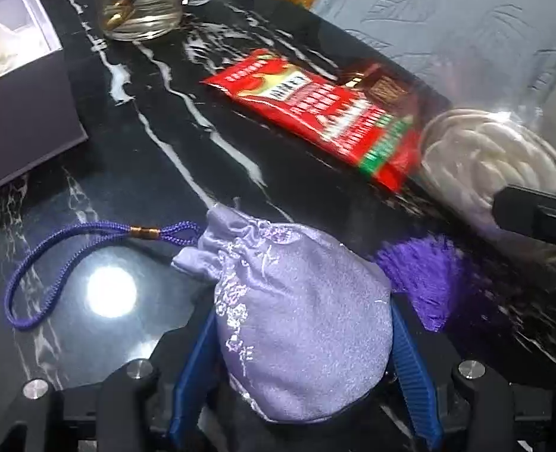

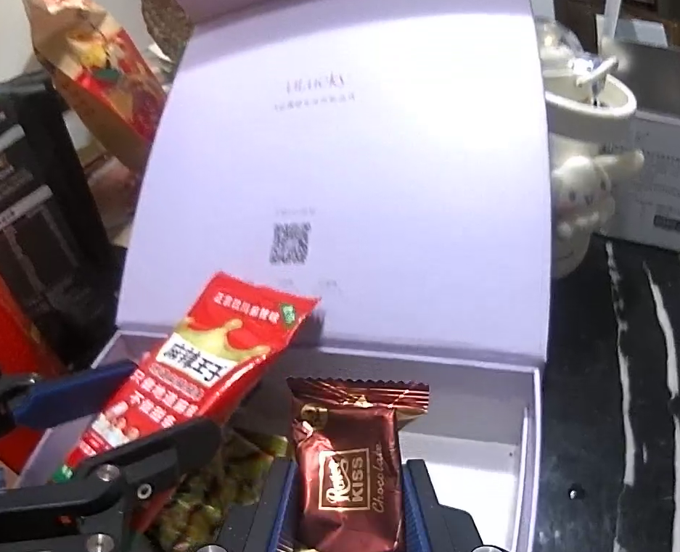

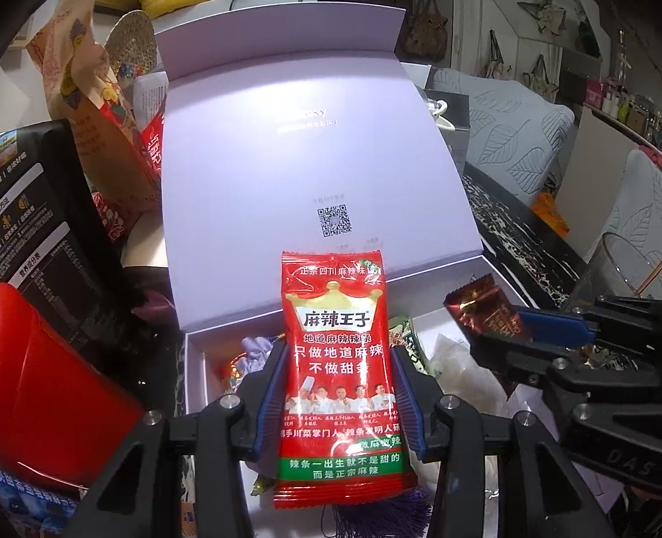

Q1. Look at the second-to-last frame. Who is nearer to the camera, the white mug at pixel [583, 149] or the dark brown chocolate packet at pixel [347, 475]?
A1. the dark brown chocolate packet

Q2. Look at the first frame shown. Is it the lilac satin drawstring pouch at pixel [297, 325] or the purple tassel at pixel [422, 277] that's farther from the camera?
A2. the purple tassel

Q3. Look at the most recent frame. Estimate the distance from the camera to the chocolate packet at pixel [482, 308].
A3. 120 millimetres

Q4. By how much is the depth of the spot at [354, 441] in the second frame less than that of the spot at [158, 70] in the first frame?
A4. 112 millimetres

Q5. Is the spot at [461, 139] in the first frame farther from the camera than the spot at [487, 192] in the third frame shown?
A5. no

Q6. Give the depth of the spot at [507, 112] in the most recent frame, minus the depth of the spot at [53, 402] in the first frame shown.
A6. 384 millimetres

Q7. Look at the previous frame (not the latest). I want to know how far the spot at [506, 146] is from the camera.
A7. 174 millimetres

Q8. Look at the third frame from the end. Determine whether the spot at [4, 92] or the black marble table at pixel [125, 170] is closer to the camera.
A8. the spot at [4, 92]

